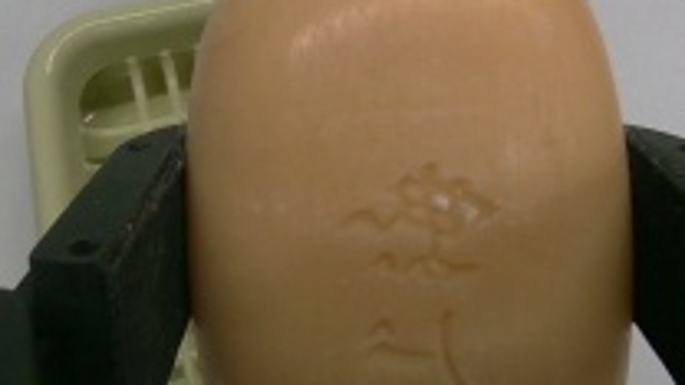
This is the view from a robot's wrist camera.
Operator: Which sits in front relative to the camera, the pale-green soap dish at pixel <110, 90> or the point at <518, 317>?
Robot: point at <518, 317>
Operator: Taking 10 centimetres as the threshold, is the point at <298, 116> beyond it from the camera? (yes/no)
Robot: No
